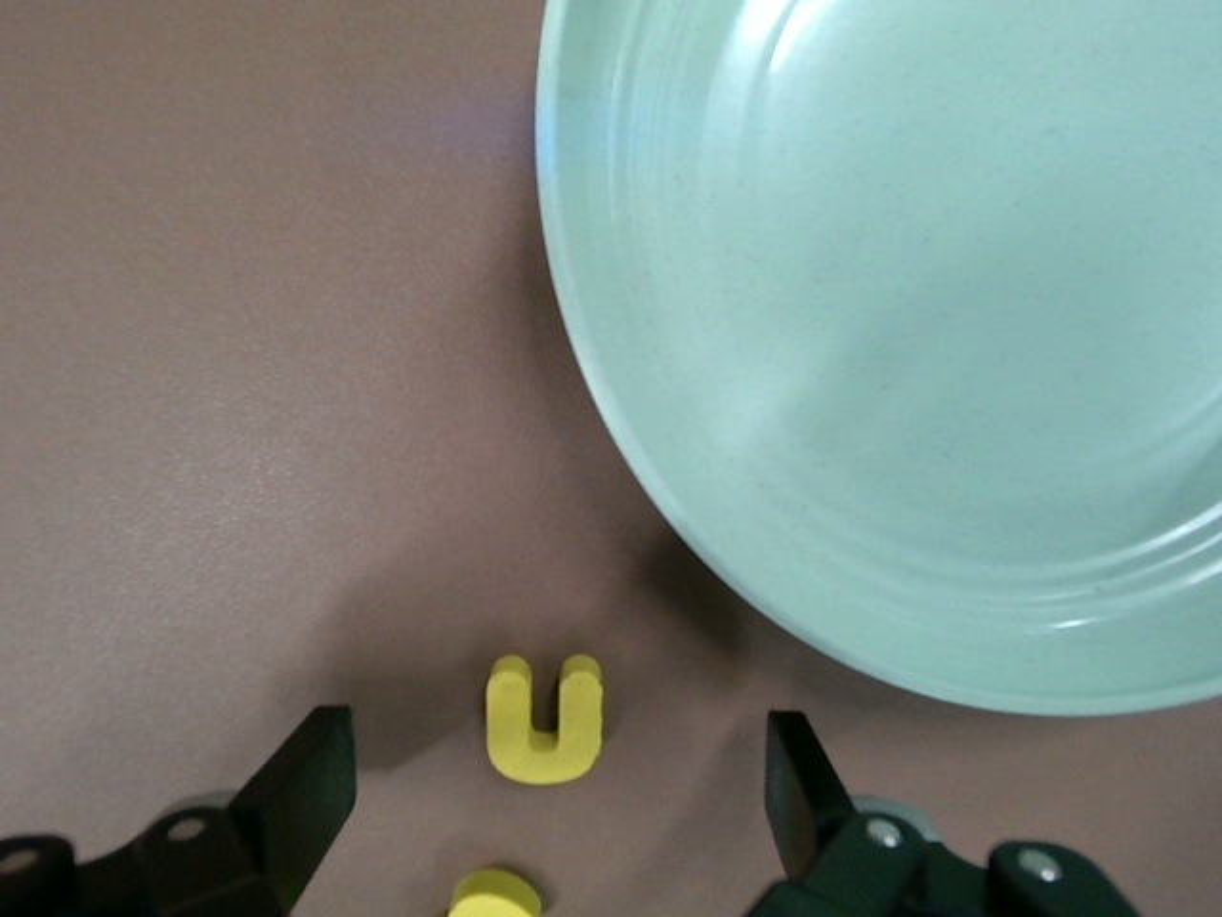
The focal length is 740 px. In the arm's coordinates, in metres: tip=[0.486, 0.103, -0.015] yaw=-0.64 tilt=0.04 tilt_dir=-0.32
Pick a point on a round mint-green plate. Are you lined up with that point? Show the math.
Round mint-green plate: at (884, 253)
Going straight down, the gripper lands at: (567, 730)
Offset right in the image ≈ 0.063 m
Offset up in the image ≈ 0.101 m
Image right, in the arm's axes = (cos(yaw), sin(yaw)) = (cos(-0.64), sin(-0.64)) = (0.802, -0.597)
Image up, in the arm's axes = (-sin(yaw), cos(yaw)) = (0.597, 0.802)
Move = offset right * image right + offset up * image up = 0.063 * (0.802, -0.597) + 0.101 * (0.597, 0.802) = (0.111, 0.043) m
Goal = tip + move = (0.486, 0.103) + (0.111, 0.043) = (0.597, 0.146) m
Distance to move = sqrt(0.111^2 + 0.043^2) = 0.119 m
Lined up (within 0.02 m)? 0.119 >= 0.02, so no
